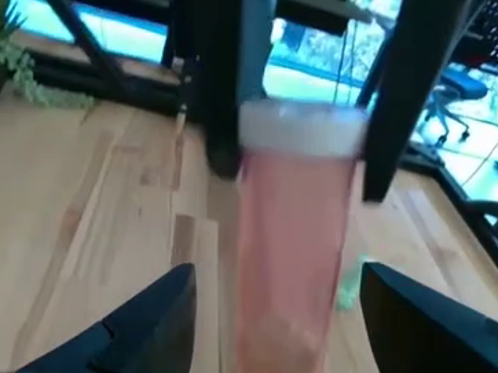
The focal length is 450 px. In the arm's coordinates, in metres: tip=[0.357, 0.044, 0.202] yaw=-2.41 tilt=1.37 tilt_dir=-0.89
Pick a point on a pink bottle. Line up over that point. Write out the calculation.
Pink bottle: at (293, 266)
Going straight down, the gripper lands: below the image
Offset right in the image ~ -0.003 m
Offset up in the image ~ -0.009 m, ignoring height (the point only appears above the landing spot because of the viewpoint)
Image right, in the arm's axes = (cos(yaw), sin(yaw)) = (cos(-2.41), sin(-2.41)) = (-0.744, -0.668)
Image up, in the arm's axes = (-sin(yaw), cos(yaw)) = (0.668, -0.744)
Move = offset right * image right + offset up * image up = -0.003 * (-0.744, -0.668) + (-0.009) * (0.668, -0.744) = (-0.004, 0.009) m
Target = tip + move = (0.357, 0.044) + (-0.004, 0.009) = (0.353, 0.053) m
Distance to move = sqrt((-0.004)**2 + 0.009**2) = 0.010 m
Lined up before the move (within 0.02 m)? 0.010 < 0.02, so yes
